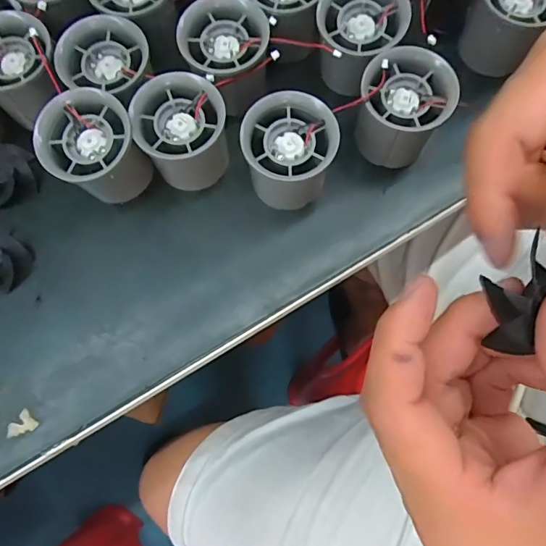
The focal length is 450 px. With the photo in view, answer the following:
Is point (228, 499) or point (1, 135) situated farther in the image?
point (228, 499)

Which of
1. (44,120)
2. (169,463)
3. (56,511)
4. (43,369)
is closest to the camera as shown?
(44,120)

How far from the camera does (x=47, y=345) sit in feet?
0.94

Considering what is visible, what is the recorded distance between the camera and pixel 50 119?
258 mm

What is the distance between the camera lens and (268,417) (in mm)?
504

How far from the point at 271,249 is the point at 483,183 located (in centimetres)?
16.9

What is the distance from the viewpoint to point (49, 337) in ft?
0.95

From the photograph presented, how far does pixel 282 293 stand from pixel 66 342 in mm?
140

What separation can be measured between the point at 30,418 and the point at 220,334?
4.91 inches

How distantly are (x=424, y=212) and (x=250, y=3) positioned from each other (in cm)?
17.4

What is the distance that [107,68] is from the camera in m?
0.28

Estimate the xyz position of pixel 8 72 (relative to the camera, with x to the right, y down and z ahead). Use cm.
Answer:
(-16.7, -12.7, 28.6)

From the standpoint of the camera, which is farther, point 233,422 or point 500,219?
point 233,422

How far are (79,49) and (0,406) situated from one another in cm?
22.6

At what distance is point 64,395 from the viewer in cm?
27.9

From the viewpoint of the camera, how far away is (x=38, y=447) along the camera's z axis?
0.27 meters

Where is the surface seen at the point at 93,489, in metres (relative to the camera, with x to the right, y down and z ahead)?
(-0.368, 0.444, 0.934)

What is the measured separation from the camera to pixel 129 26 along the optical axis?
0.929 ft

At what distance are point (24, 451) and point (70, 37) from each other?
0.25 metres

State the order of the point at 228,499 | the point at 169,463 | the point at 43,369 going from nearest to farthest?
the point at 43,369
the point at 228,499
the point at 169,463

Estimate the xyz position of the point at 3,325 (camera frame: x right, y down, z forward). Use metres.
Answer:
(-0.172, 0.034, 0.291)

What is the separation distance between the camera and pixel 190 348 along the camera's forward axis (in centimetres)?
28.7

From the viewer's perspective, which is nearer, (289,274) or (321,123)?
(321,123)
